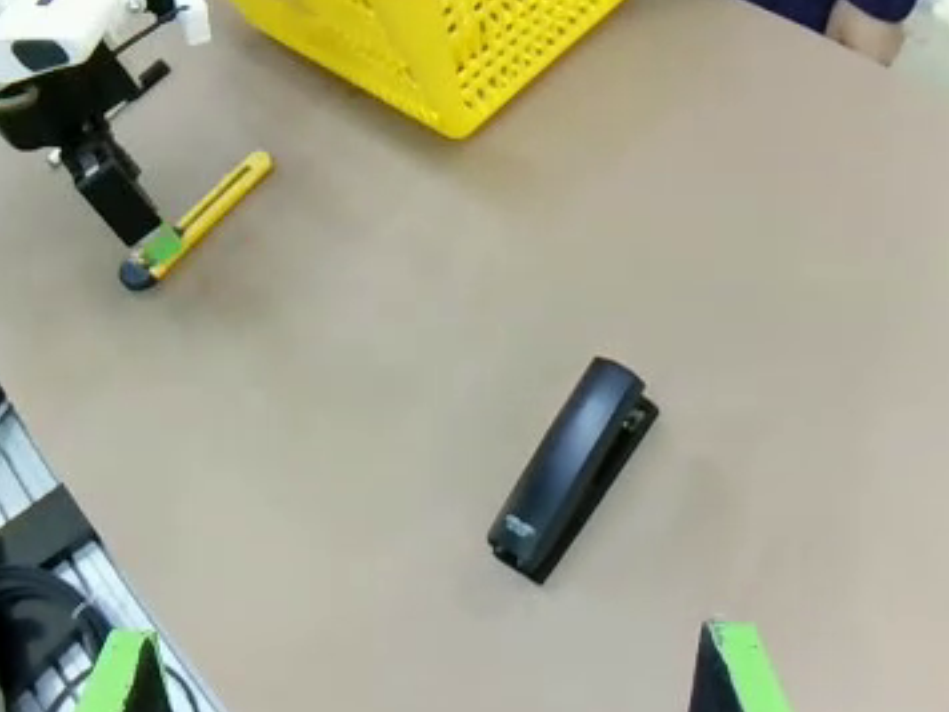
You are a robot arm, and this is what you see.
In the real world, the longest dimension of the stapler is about 0.117 m.
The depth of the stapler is 0.480 m.
